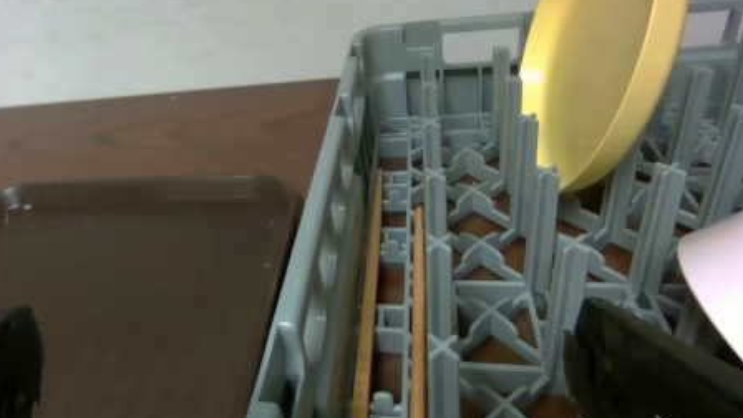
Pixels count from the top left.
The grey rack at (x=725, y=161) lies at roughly 290 millimeters from the camera.
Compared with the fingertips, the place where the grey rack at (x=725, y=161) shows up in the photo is higher.
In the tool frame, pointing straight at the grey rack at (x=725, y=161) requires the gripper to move down.
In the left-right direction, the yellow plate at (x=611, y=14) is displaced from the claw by 190 millimeters to the right.
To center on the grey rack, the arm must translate right.
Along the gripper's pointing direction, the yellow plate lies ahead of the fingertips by 261 millimeters.
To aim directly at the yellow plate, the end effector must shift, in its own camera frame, up.
